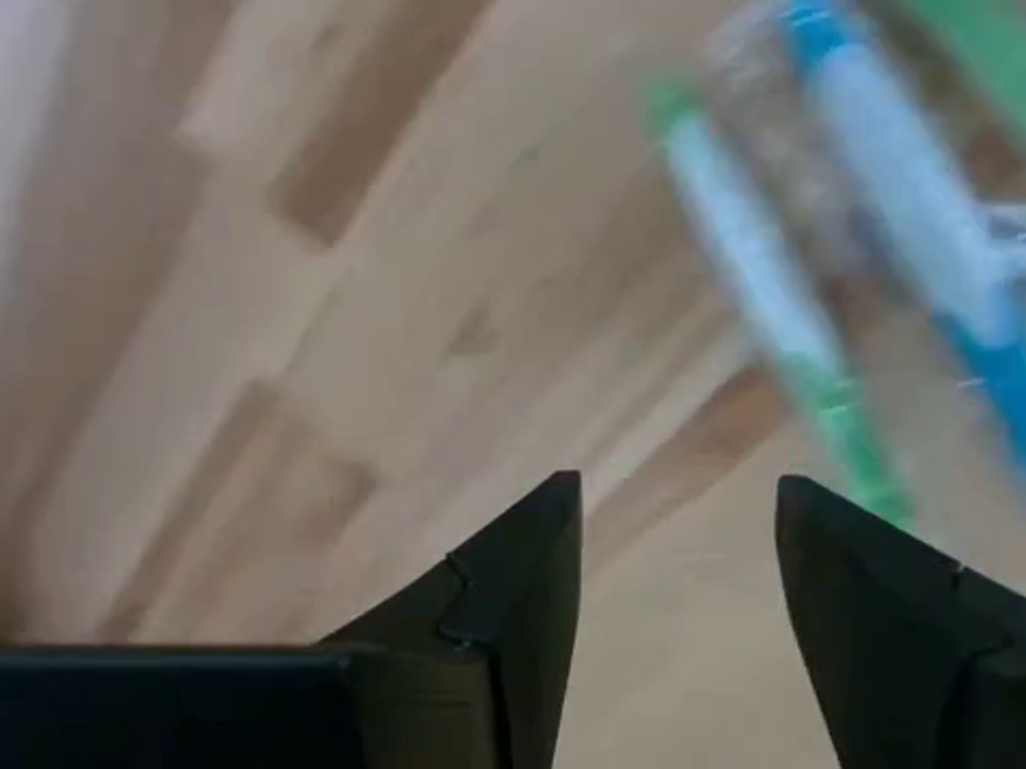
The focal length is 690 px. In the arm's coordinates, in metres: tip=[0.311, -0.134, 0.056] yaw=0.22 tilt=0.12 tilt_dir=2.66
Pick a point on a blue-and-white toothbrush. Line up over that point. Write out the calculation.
Blue-and-white toothbrush: pixel (992, 340)
Spot straight below the gripper: (677, 396)
Gap right in the picture ≈ 0.065 m
Gap up in the picture ≈ 0.019 m
Picture right, in the arm's axes = (cos(yaw), sin(yaw)) = (cos(0.22), sin(0.22)) = (0.976, 0.218)
Picture up, in the arm's axes = (-sin(yaw), cos(yaw)) = (-0.218, 0.976)
Move = gap right × picture right + gap up × picture up = 0.065 × (0.976, 0.218) + 0.019 × (-0.218, 0.976) = (0.059, 0.033) m
New position = tip + move = (0.311, -0.134) + (0.059, 0.033) = (0.370, -0.101) m
Length of the move = √(0.059² + 0.033²) = 0.068 m
Lined up already (within 0.02 m)? 0.068 ≥ 0.02, so no
